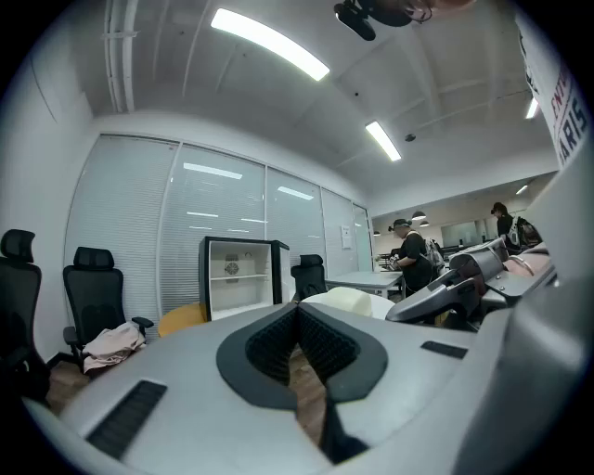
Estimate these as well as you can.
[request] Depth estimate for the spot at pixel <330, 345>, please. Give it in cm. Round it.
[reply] 7 centimetres
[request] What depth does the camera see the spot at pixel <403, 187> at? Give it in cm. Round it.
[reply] 301 centimetres
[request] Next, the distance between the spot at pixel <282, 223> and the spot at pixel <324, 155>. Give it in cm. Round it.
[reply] 192 centimetres
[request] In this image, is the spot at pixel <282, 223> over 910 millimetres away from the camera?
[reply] Yes
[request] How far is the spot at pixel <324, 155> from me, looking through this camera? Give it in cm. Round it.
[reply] 265 centimetres
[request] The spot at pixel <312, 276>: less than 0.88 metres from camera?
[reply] No
